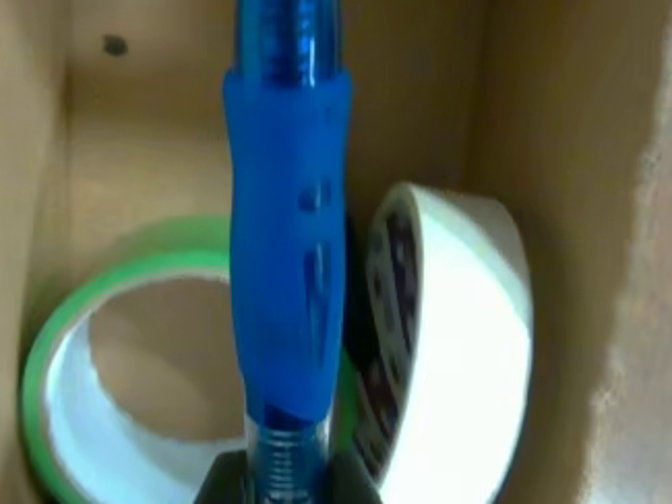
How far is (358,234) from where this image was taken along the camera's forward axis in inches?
8.77

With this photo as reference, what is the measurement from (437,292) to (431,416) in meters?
0.026

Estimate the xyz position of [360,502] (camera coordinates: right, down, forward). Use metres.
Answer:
(0.003, 0.028, 0.076)

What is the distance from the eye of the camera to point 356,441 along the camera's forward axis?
18.8 centimetres

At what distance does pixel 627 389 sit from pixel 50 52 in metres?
0.227

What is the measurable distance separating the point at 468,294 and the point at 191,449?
13.2 cm

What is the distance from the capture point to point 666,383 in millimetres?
255

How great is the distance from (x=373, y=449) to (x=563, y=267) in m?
0.064

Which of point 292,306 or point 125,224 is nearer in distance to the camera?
point 292,306

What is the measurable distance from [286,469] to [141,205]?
0.499ft

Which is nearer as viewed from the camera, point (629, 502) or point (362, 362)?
point (362, 362)

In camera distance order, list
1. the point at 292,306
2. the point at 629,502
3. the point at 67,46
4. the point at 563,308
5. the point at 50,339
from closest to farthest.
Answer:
1. the point at 292,306
2. the point at 563,308
3. the point at 50,339
4. the point at 67,46
5. the point at 629,502

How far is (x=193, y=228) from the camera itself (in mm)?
216

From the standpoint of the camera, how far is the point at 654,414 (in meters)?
0.258

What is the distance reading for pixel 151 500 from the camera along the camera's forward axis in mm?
198

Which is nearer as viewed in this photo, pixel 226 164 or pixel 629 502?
pixel 226 164

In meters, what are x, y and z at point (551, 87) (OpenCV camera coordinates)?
(0.051, -0.040, 0.164)

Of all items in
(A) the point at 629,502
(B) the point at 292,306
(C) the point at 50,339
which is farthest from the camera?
(A) the point at 629,502

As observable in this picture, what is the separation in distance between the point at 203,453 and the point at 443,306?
0.126 m

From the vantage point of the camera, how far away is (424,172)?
0.726ft

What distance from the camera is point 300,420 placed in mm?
75

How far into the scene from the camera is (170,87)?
205 mm

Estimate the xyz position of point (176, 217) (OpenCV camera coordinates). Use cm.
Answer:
(-5.2, -1.1, 21.5)
